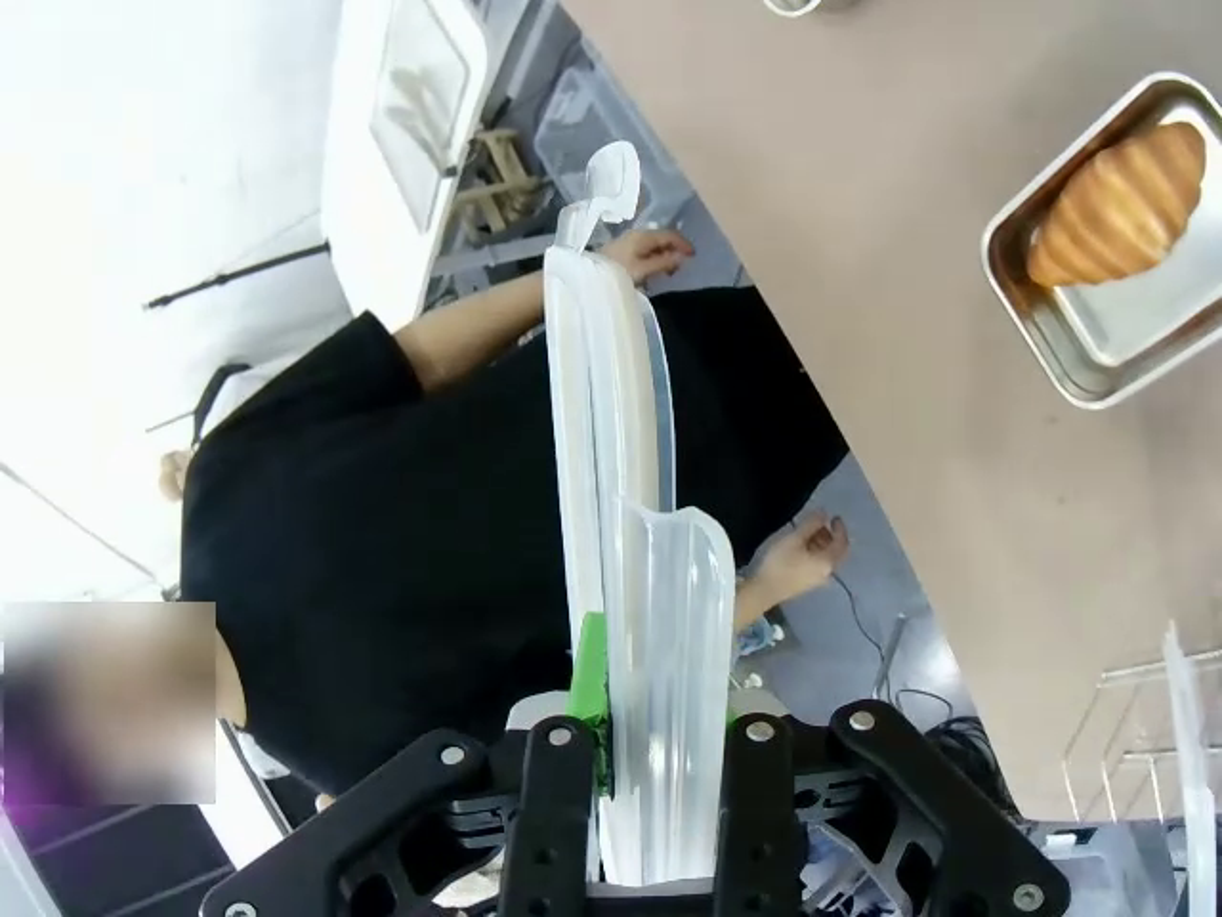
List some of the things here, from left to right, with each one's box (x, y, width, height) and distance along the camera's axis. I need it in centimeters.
white table: [321, 0, 170, 331], 143.7 cm
clear plastic storage box: [535, 65, 158, 160], 201.9 cm
white table: [565, 0, 657, 820], 46.2 cm
metal tray: [983, 73, 239, 336], 36.1 cm
croissant: [1027, 122, 180, 165], 28.5 cm

